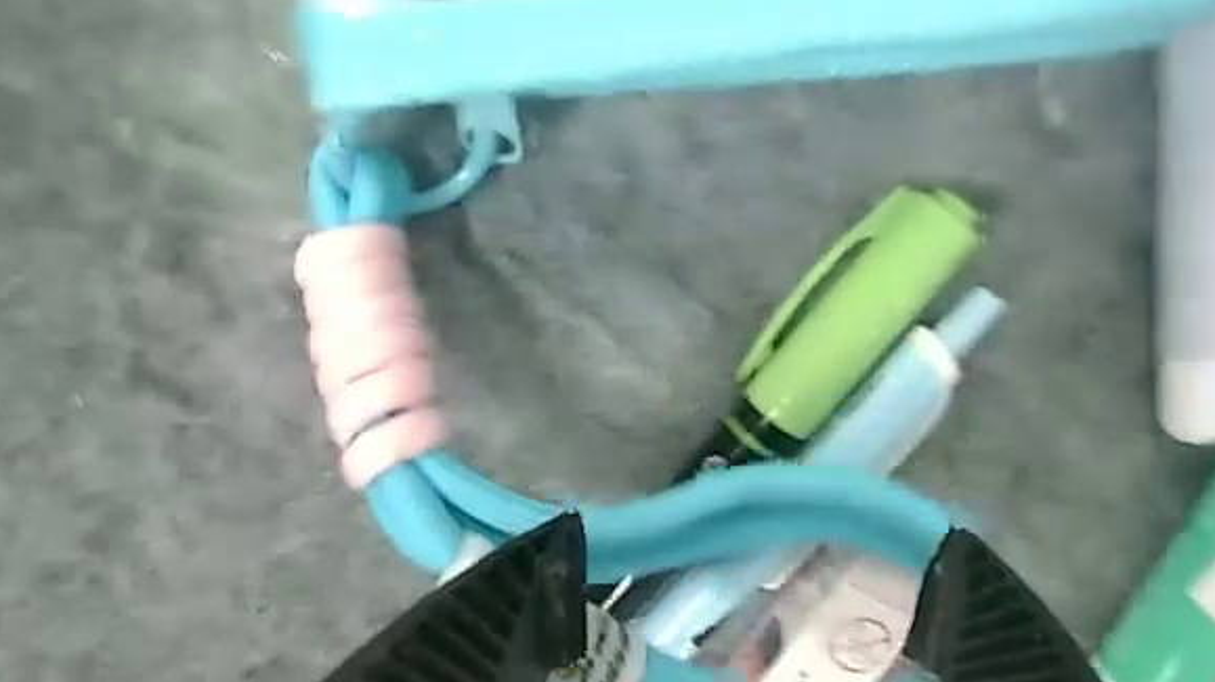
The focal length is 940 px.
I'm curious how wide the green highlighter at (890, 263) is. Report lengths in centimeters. 1.6 cm
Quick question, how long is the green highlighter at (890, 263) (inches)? 2.1 in
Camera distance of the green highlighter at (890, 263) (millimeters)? 135 mm
